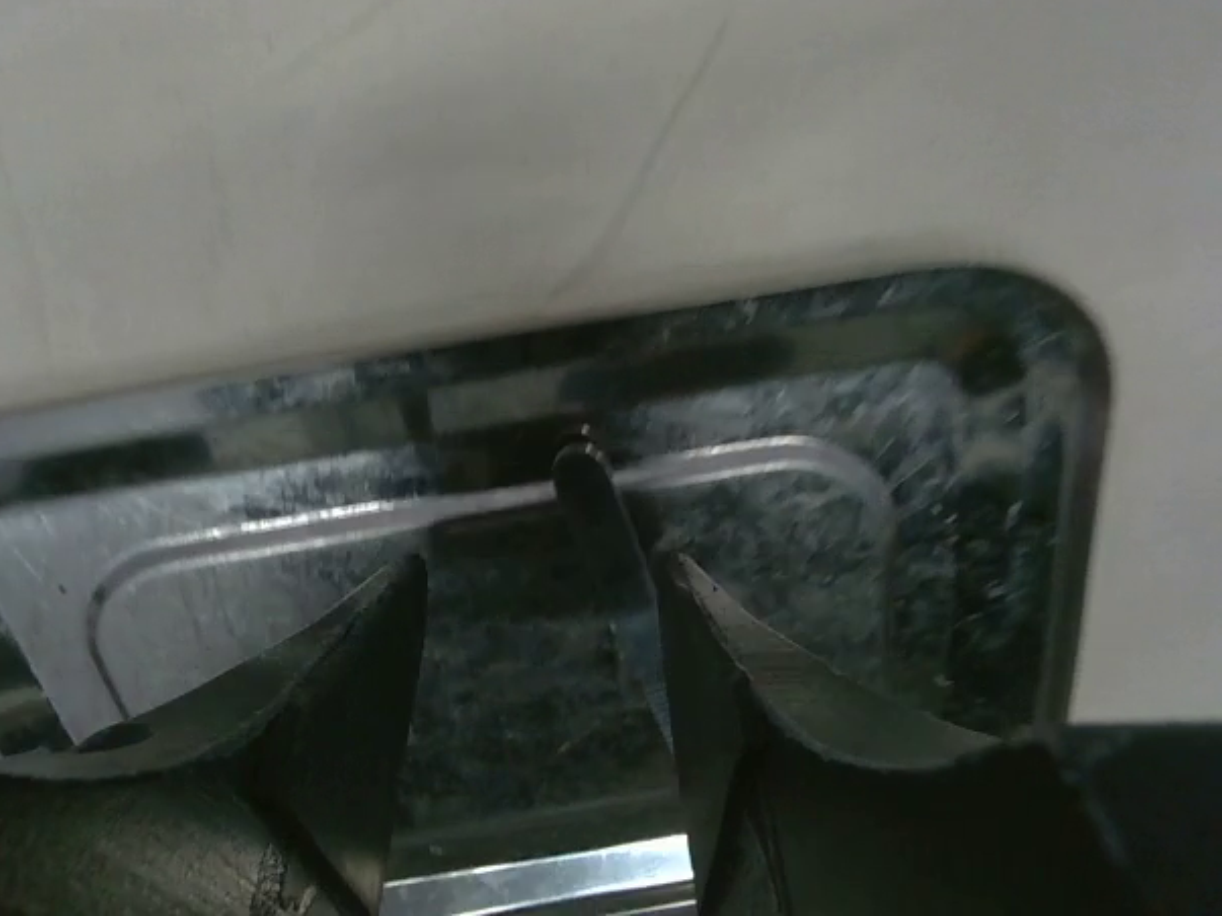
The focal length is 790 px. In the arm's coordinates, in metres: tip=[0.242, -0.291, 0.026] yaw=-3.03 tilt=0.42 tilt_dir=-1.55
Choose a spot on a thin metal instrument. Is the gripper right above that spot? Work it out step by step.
Thin metal instrument: pixel (598, 509)
Where the gripper would land: (542, 531)
Gap right in the picture ≈ 0.011 m
Gap up in the picture ≈ 0.006 m
Picture right, in the arm's axes = (cos(yaw), sin(yaw)) = (cos(-3.03), sin(-3.03)) = (-0.994, -0.111)
Picture up, in the arm's axes = (-sin(yaw), cos(yaw)) = (0.111, -0.994)
Move = gap right · picture right + gap up · picture up = 0.011 · (-0.994, -0.111) + 0.006 · (0.111, -0.994) = (-0.010, -0.007) m
Target = tip + move = (0.242, -0.291) + (-0.010, -0.007) = (0.232, -0.298) m
Distance to move = √((-0.010)² + (-0.007)²) = 0.012 m
Lined up (within 0.02 m)? 0.012 < 0.02, so yes
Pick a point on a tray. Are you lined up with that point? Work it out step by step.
Tray: pixel (1058, 377)
Where the gripper would land: (542, 531)
Gap right in the picture ≈ 0.100 m
Gap up in the picture ≈ 0.032 m
Picture right, in the arm's axes = (cos(yaw), sin(yaw)) = (cos(-3.03), sin(-3.03)) = (-0.994, -0.111)
Picture up, in the arm's axes = (-sin(yaw), cos(yaw)) = (0.111, -0.994)
Move = gap right · picture right + gap up · picture up = 0.100 · (-0.994, -0.111) + 0.032 · (0.111, -0.994) = (-0.096, -0.043) m
Target = tip + move = (0.242, -0.291) + (-0.096, -0.043) = (0.146, -0.334) m
Distance to move = √((-0.096)² + (-0.043)²) = 0.105 m
Lined up (within 0.02 m)? 0.105 ≥ 0.02, so no
